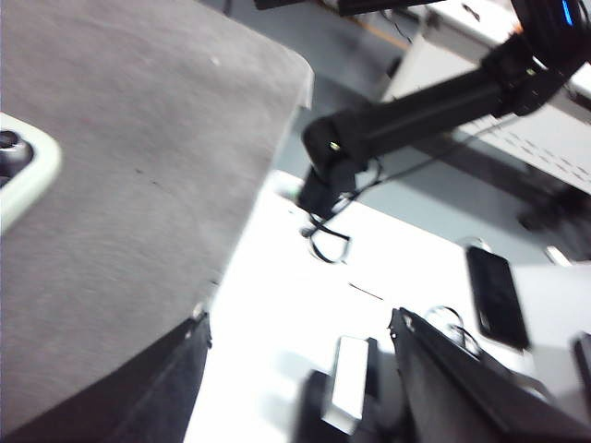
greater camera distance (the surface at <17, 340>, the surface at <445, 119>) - the surface at <445, 119>
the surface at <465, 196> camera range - 2236 millimetres
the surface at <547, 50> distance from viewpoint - 460 millimetres
